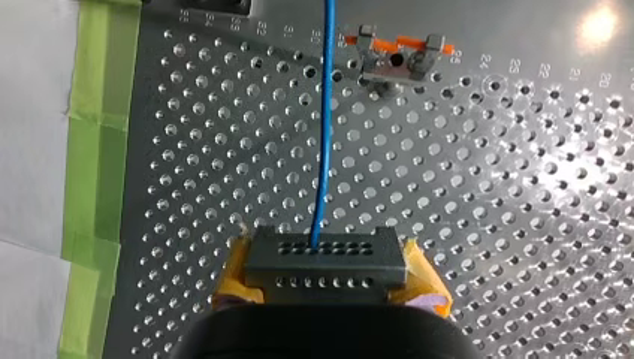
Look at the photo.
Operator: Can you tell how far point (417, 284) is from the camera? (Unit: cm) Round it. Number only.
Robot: 12
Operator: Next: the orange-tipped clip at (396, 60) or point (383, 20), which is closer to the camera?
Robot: orange-tipped clip at (396, 60)
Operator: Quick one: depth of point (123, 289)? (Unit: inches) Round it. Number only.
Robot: 15
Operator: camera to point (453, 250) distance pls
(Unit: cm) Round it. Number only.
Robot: 34
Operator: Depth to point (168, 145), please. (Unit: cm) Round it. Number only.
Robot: 35
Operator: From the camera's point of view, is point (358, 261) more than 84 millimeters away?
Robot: yes
